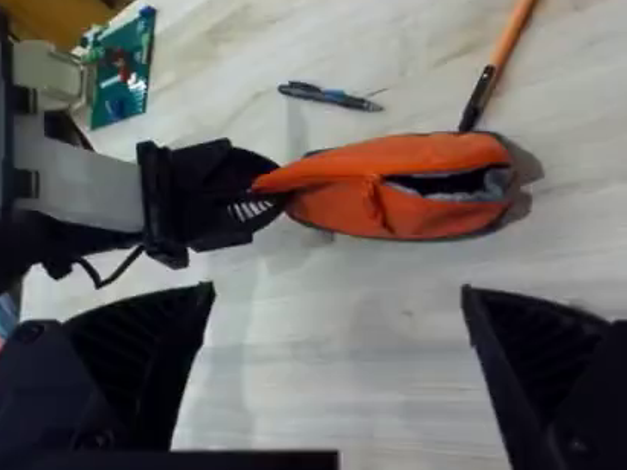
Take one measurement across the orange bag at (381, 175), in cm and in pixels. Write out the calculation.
Actual span ≈ 7.6 cm
Endpoints: (380, 137), (385, 236)
Apparent span = √((385 - 380)² + (236 - 137)²) = 99 px
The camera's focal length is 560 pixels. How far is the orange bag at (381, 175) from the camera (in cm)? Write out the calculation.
Depth = focal length · actual span / apparent span = 560 · 7.6 / 99 = 43.0 cm
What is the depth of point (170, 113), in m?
0.762
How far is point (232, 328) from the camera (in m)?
0.621
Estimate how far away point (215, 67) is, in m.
0.706
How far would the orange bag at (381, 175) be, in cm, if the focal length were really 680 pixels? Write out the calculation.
Depth = focal length · actual span / apparent span = 680 · 7.6 / 99 = 52.2 cm
